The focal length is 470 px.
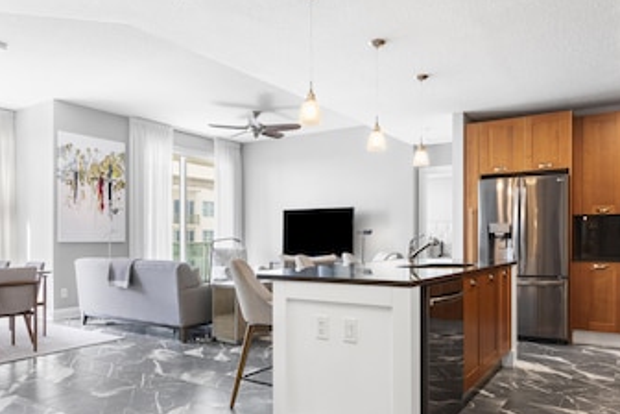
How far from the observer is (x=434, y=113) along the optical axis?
558cm

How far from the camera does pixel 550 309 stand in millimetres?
4791

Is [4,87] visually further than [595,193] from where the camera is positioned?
Yes

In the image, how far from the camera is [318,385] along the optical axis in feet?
7.51

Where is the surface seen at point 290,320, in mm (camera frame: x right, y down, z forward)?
(-97, 588, 2376)

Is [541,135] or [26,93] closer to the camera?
[541,135]

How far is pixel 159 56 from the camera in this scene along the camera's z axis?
4882 millimetres

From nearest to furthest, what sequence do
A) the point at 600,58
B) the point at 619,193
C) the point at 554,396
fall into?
1. the point at 554,396
2. the point at 600,58
3. the point at 619,193

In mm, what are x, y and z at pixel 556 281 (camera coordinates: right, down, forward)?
(2545, 787, 4772)

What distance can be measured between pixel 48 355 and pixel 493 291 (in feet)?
12.7

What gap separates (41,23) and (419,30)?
3.14 meters

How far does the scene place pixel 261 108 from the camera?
687 centimetres

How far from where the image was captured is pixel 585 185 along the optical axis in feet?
16.4

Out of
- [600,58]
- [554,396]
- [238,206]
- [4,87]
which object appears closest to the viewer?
[554,396]

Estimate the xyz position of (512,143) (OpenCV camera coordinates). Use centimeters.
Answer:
(222, -68, 520)

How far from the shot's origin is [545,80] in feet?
14.1

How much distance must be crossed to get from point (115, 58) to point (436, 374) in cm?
437

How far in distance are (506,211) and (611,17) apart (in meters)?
2.35

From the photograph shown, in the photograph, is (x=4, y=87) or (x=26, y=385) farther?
(x=4, y=87)

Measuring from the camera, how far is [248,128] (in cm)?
656

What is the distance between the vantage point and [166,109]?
6973 mm

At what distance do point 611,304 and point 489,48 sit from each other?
2944mm

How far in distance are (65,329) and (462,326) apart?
4732mm
